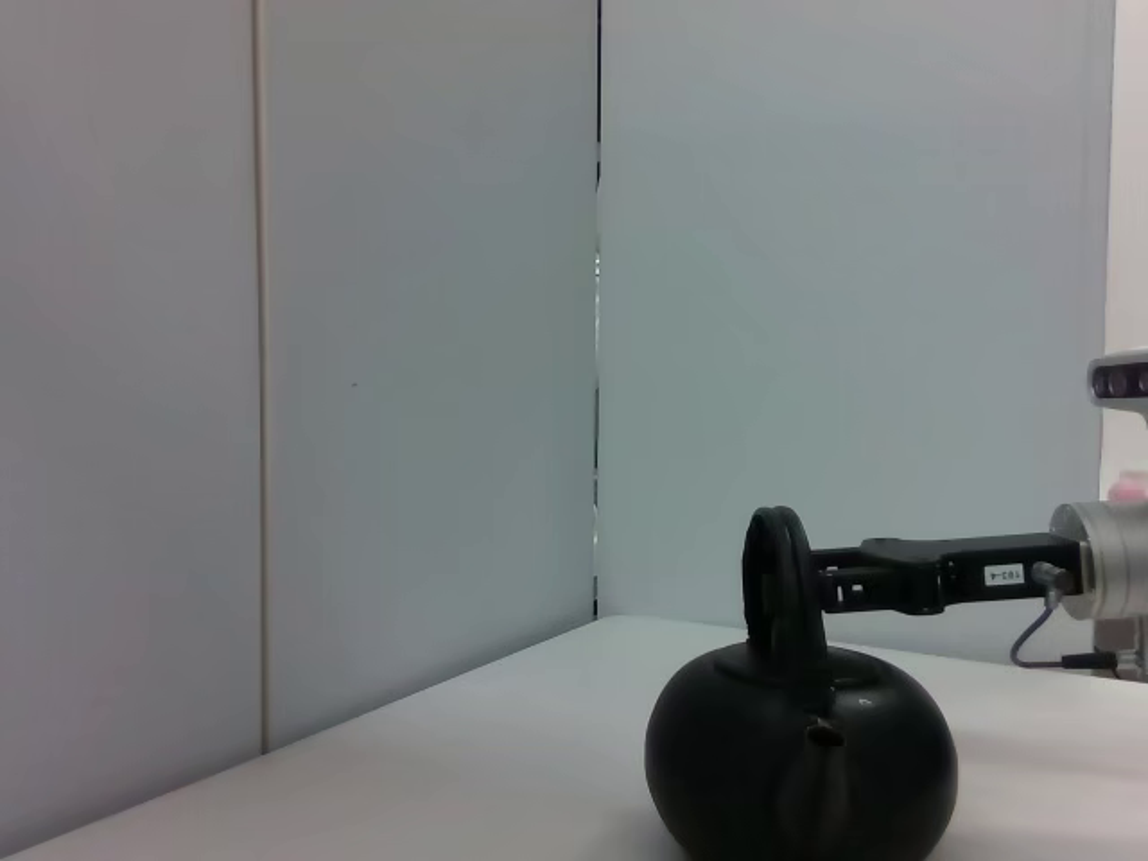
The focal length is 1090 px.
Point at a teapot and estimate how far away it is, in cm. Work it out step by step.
Pixel: (795, 748)
Opposite edges: (668, 684), (917, 684)
Size in pixels = 917 - 668 = 249 px
Actual size ≈ 10.3 cm
Depth = focal length × actual size / size in pixels = 1090 × 10.3 / 249 = 45.1 cm
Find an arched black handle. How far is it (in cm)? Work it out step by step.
Pixel: (779, 578)
Opposite edges: (766, 507), (793, 679)
Size in pixels = √((793 - 766)² + (679 - 507)²) = 174 px
Actual size ≈ 7.6 cm
Depth = focal length × actual size / size in pixels = 1090 × 7.6 / 174 = 47.6 cm
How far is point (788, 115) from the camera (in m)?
0.900
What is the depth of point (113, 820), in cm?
53.5
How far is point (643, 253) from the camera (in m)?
0.965
